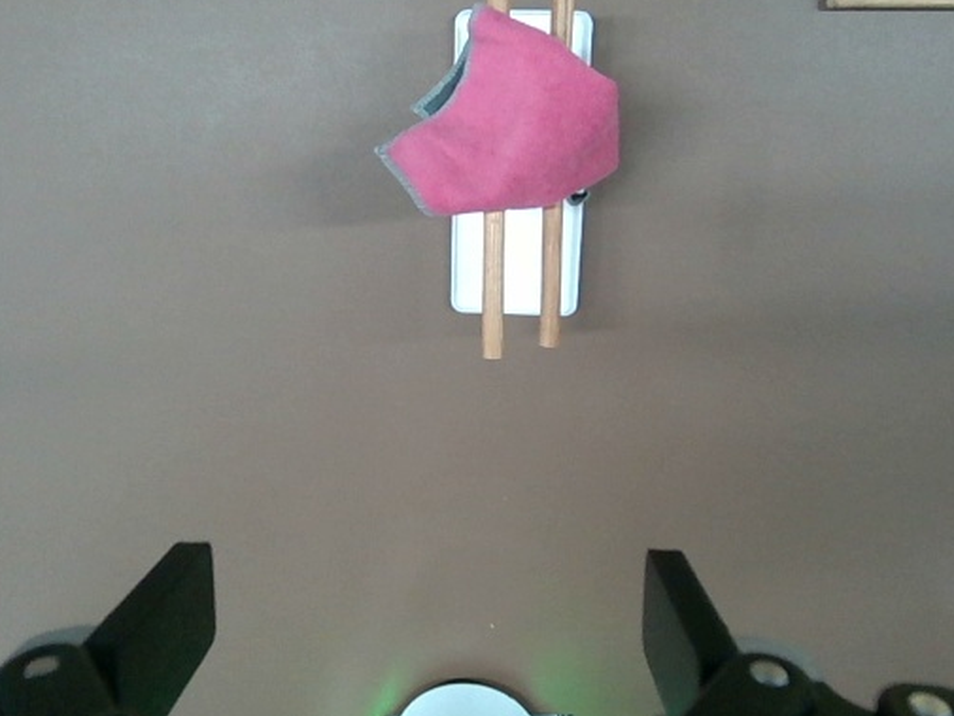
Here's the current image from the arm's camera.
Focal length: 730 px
| the cloth grip opening | 12 centimetres |
| the cloth z-depth | 43 centimetres |
